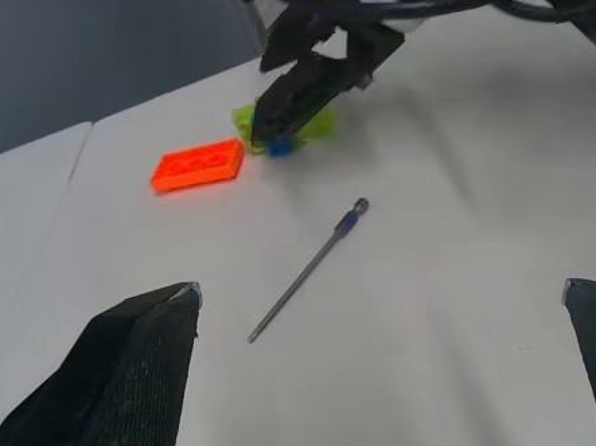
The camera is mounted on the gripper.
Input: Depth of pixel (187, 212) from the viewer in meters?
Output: 0.359 meters
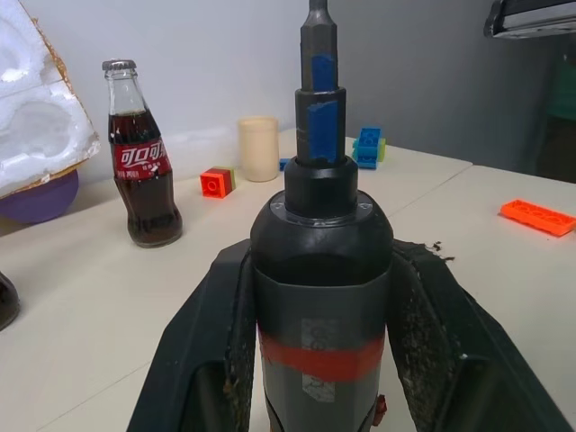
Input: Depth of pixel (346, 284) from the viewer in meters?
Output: 0.074 meters
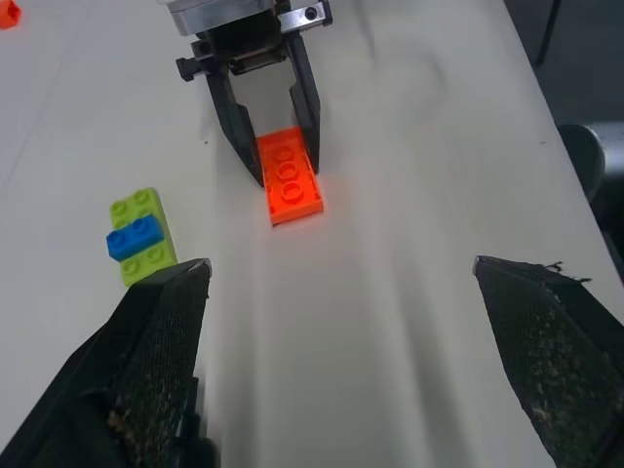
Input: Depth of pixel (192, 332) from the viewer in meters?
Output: 0.089 meters
